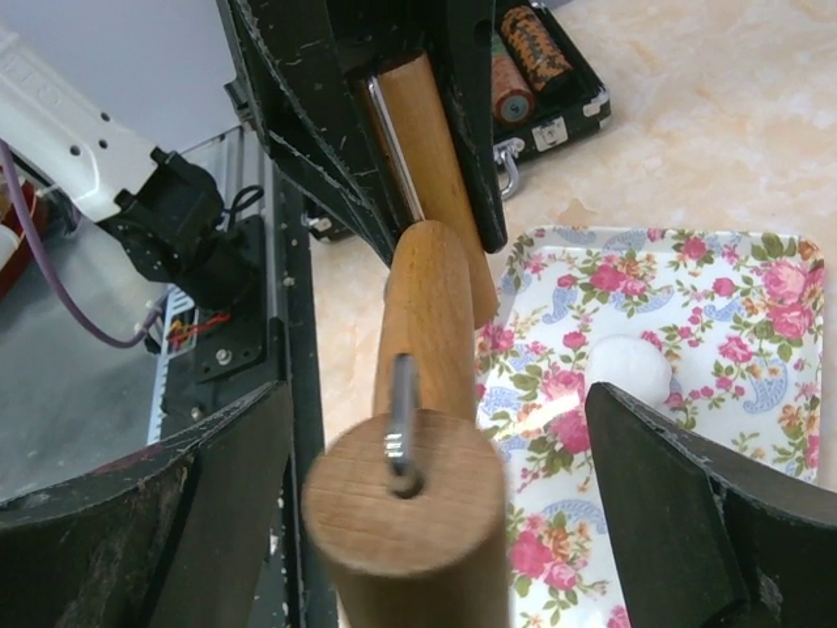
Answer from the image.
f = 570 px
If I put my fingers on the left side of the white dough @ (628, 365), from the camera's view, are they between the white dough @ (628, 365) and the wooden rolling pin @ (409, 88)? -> yes
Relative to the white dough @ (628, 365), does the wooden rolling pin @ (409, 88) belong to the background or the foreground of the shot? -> the foreground
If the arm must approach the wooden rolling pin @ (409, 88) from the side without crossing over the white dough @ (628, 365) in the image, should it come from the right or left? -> left
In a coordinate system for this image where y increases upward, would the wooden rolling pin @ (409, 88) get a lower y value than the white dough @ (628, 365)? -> no
